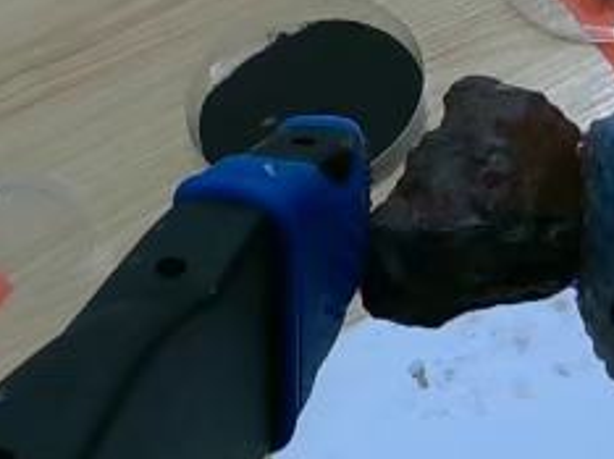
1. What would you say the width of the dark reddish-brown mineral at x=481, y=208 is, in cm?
2.6 cm
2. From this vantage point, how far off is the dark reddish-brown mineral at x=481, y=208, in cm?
13.6 cm
